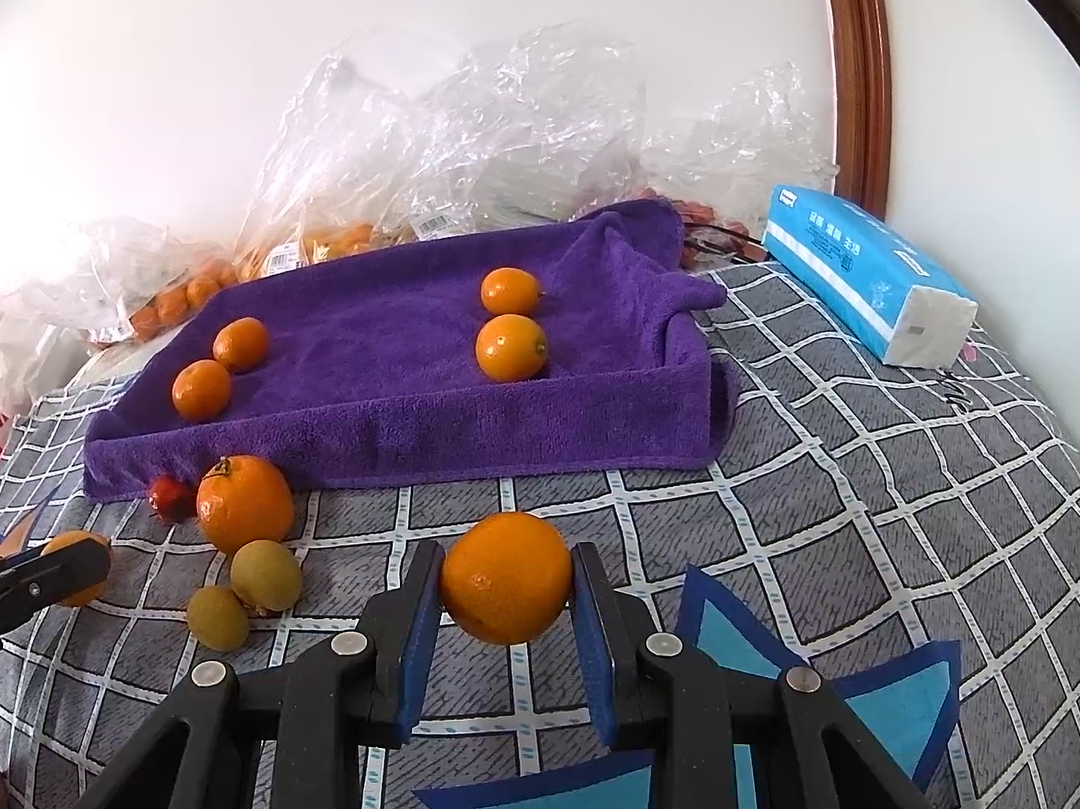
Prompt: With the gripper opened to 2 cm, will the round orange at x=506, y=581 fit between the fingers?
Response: no

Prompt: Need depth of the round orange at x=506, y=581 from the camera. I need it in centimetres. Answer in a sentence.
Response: The z-distance from the camera to the round orange at x=506, y=581 is 9.8 cm.

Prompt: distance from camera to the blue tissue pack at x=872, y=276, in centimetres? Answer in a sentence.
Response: The depth of the blue tissue pack at x=872, y=276 is 19.5 cm.

